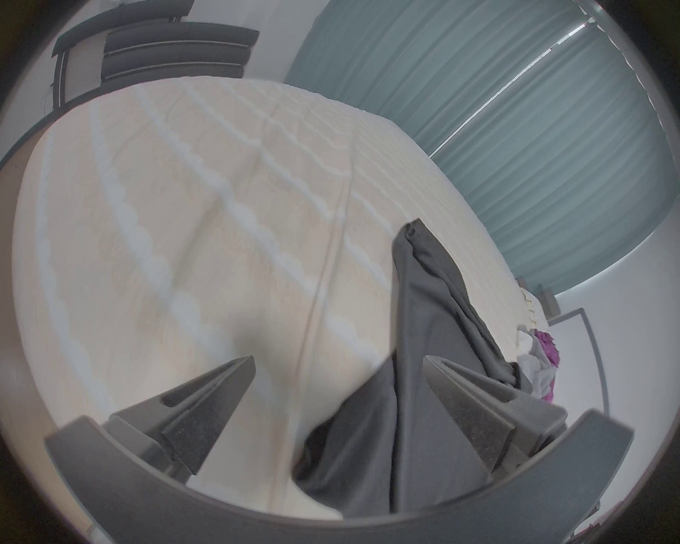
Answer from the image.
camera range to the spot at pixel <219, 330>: 0.09 m
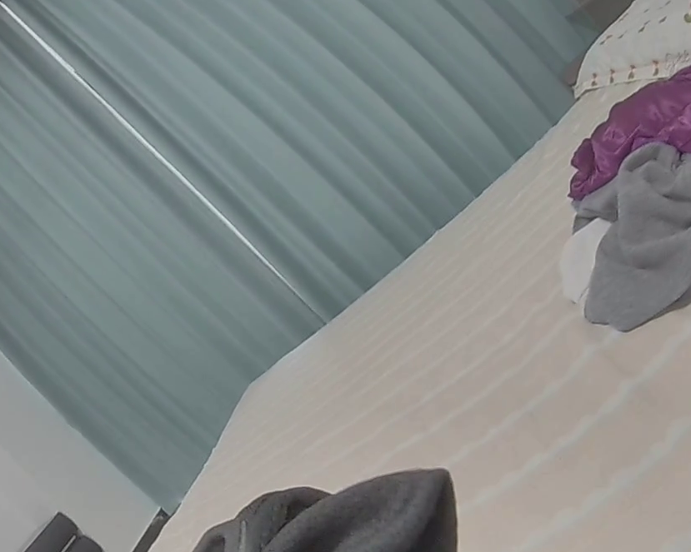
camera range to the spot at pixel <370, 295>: 1.37 m
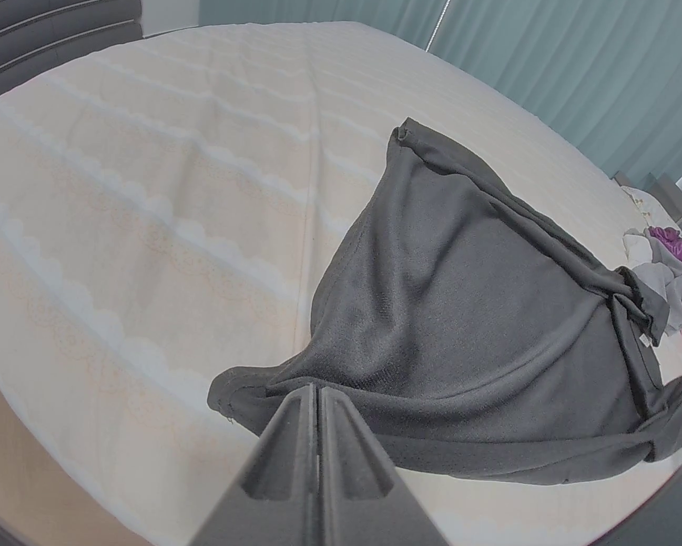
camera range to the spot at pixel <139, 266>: 0.13 m
